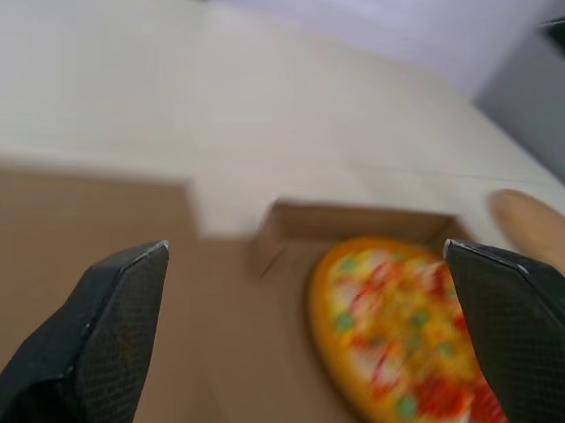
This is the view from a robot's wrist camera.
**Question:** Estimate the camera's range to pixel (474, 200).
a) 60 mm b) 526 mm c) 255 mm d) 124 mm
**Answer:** b

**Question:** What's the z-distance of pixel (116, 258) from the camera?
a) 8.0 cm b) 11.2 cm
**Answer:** a

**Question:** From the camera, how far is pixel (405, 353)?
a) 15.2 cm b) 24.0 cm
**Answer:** b

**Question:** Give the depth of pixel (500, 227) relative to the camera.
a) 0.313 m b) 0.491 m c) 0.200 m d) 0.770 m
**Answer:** b

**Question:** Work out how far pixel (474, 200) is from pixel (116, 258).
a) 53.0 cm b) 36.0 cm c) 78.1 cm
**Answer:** a

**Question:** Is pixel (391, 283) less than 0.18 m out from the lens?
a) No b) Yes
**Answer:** a

